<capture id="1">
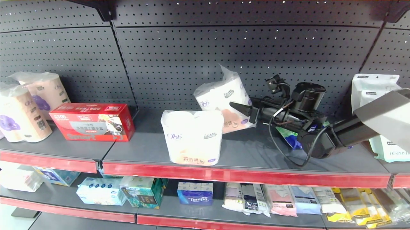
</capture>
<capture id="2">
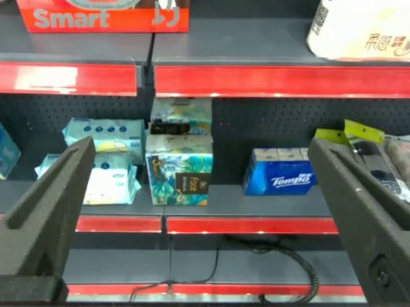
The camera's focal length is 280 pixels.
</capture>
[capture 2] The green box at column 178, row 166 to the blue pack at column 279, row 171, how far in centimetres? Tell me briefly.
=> roughly 23.0 centimetres
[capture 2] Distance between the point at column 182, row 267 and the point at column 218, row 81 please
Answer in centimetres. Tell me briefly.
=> roughly 77.7 centimetres
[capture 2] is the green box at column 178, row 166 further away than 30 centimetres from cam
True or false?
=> True
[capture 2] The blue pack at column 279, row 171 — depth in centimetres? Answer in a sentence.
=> That's 63.4 centimetres.
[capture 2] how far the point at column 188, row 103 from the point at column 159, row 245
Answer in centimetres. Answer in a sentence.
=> It's about 59.5 centimetres.
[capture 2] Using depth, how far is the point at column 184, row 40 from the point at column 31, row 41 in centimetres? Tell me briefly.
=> Close to 21.8 centimetres.
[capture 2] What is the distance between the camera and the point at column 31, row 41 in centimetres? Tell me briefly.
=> 37.8 centimetres.
